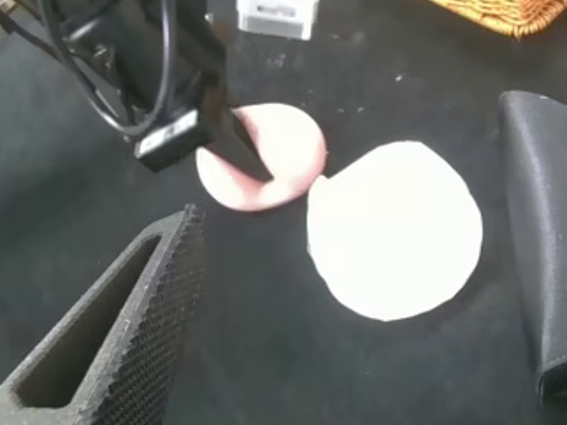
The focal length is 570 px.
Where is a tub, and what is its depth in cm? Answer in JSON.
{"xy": [394, 225], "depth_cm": 33.1}
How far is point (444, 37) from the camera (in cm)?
43.1
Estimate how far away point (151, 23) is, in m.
0.291
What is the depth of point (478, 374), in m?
0.307
